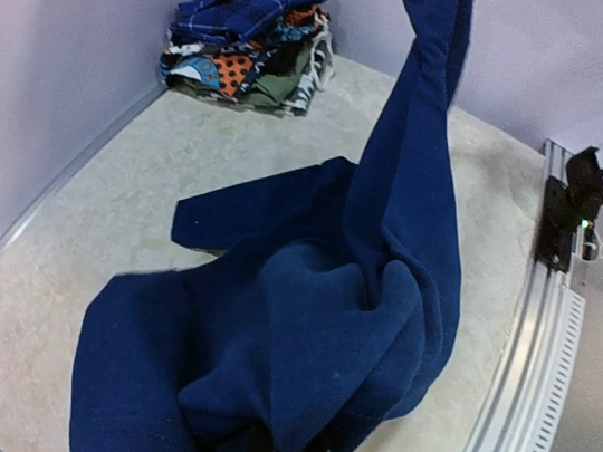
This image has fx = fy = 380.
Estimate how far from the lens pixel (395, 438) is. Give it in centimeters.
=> The depth of pixel (395, 438) is 39 cm.
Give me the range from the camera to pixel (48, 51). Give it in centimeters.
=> The camera is separated from pixel (48, 51) by 43 cm.
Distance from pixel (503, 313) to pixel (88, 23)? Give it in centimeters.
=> The straight-line distance between pixel (88, 23) and pixel (503, 313) is 75 cm.
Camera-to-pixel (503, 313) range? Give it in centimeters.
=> In this image, the depth of pixel (503, 313) is roughly 48 cm.
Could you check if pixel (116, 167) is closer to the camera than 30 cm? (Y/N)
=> N
